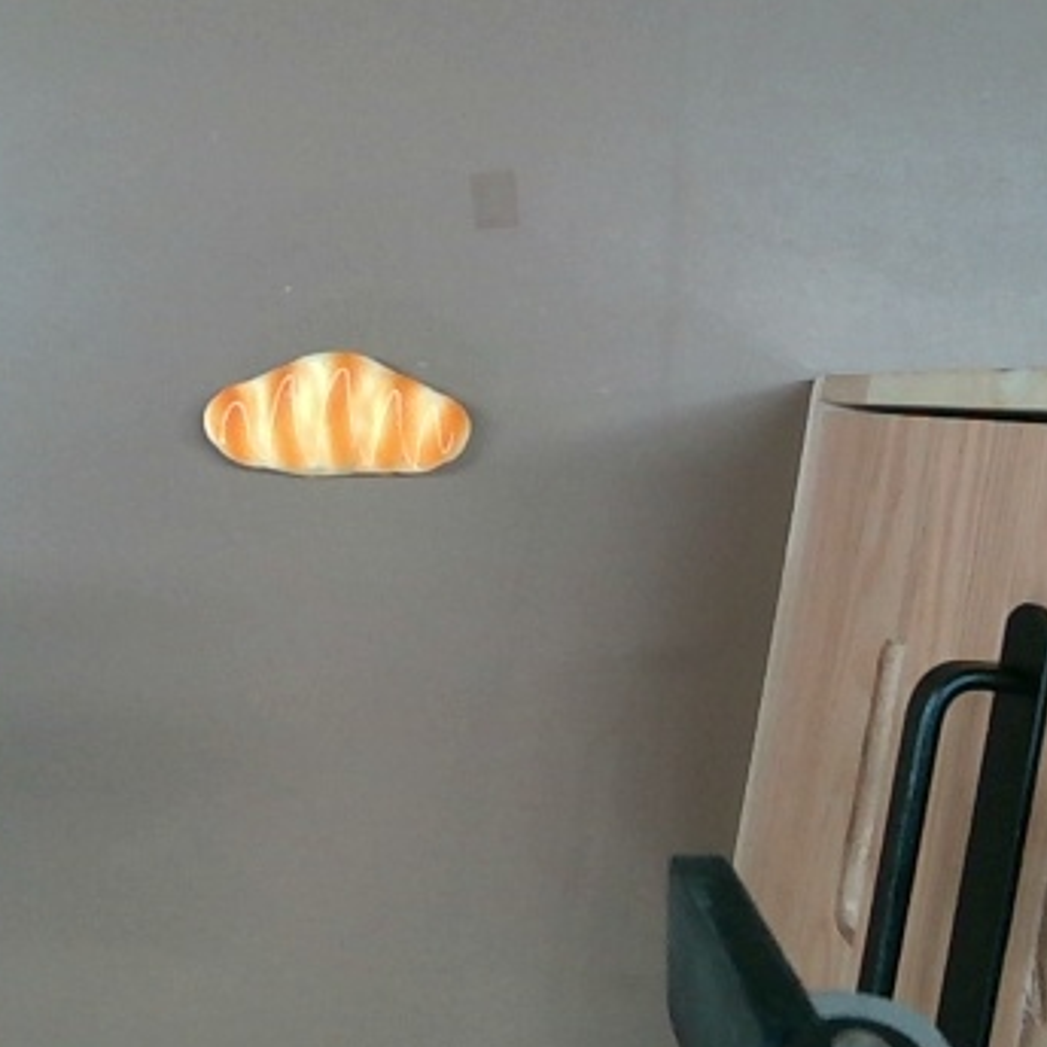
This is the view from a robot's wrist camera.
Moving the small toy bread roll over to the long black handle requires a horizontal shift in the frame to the right.
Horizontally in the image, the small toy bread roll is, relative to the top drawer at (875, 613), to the left.
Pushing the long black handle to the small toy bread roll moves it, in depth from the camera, farther
